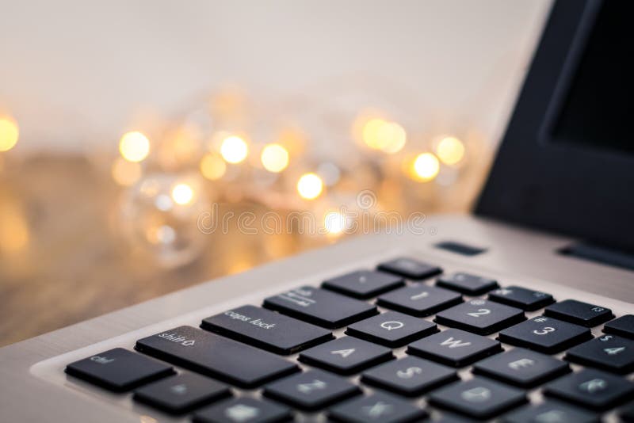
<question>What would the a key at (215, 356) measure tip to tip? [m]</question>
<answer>0.037</answer>
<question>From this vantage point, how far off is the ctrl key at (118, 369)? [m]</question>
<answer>0.306</answer>
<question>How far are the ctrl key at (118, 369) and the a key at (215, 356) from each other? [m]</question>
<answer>0.022</answer>
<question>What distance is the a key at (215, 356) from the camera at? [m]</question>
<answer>0.312</answer>
